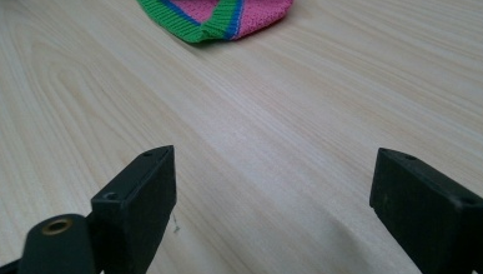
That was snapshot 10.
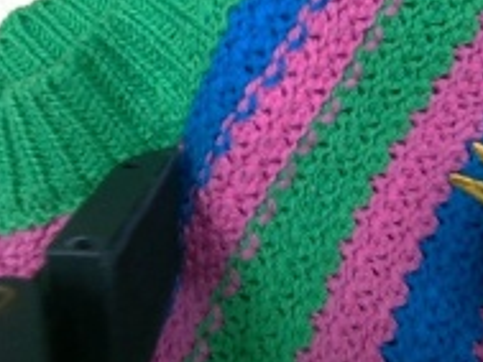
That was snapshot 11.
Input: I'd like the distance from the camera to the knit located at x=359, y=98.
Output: About 83 mm from the camera.
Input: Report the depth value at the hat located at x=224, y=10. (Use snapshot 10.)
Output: 211 mm from the camera.
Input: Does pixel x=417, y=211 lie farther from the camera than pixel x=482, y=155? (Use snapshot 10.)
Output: no
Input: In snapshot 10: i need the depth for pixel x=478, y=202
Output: Roughly 60 mm.
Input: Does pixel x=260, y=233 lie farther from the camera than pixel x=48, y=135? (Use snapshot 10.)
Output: no
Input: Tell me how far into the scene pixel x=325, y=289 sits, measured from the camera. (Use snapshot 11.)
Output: It's about 82 mm away.
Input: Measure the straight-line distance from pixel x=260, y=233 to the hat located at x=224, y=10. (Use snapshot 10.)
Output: It's about 169 mm.
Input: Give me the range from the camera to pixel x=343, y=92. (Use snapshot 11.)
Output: About 84 mm.
